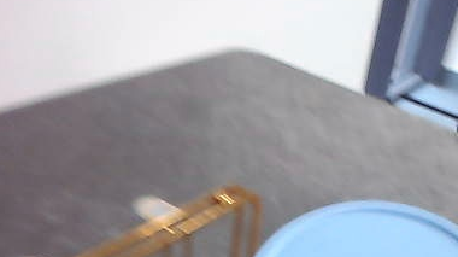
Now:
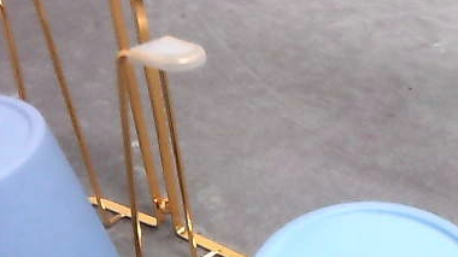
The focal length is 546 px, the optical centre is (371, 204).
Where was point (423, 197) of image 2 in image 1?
out of view
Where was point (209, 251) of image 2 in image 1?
out of view
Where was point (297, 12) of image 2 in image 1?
[334, 173]
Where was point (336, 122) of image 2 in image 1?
out of view
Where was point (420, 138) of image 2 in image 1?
out of view
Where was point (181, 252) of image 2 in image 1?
out of view
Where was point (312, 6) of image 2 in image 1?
[347, 169]
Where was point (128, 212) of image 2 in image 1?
out of view
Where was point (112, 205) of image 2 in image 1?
out of view
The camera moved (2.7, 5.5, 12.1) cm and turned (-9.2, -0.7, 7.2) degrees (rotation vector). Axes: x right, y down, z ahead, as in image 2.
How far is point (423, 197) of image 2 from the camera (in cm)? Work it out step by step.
Match in image 1: out of view, so can't triangulate
Depth by eye: about 37.6 cm
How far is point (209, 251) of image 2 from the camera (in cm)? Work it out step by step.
Match in image 1: out of view, so can't triangulate
Depth by eye: about 31.7 cm
